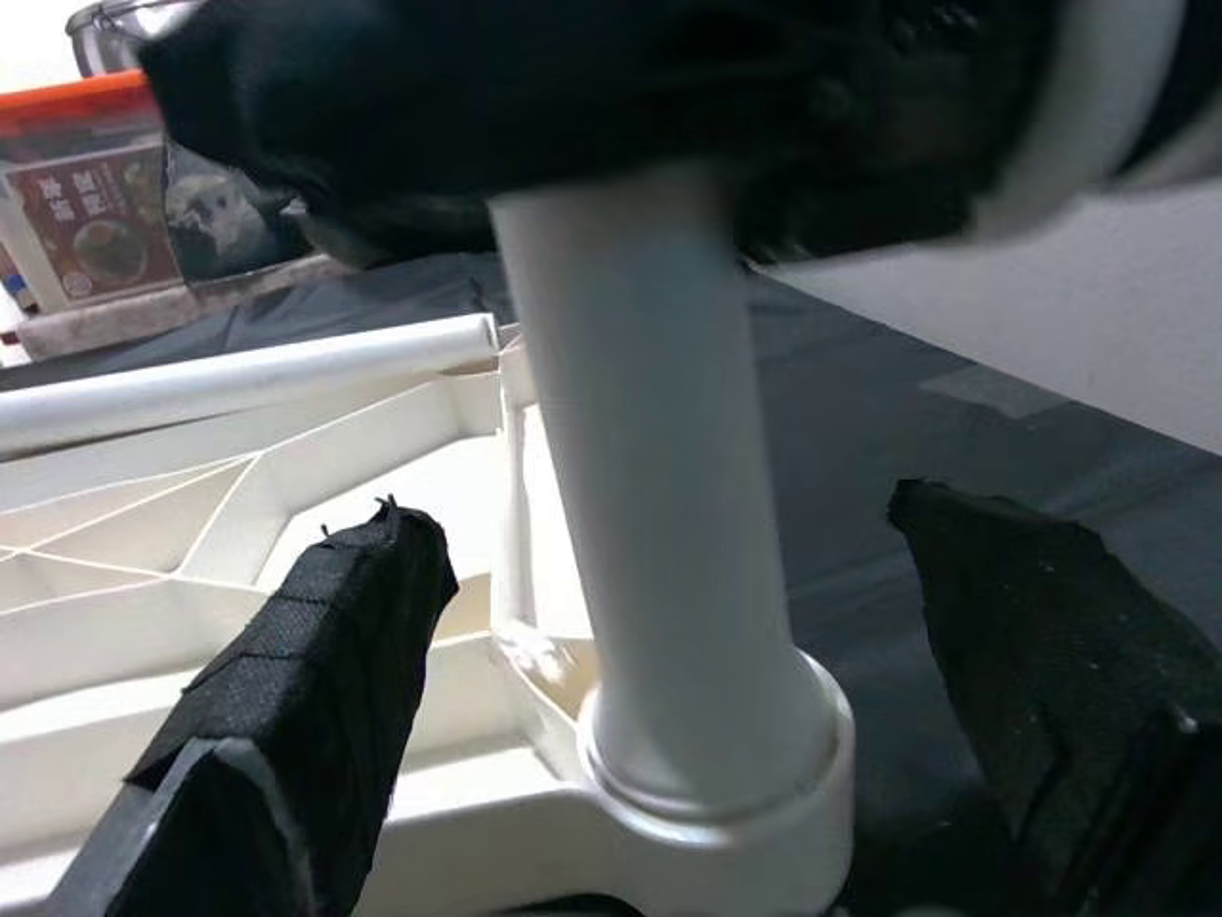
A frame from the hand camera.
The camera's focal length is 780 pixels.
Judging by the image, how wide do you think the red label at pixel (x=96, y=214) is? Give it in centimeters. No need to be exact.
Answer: About 16 centimetres
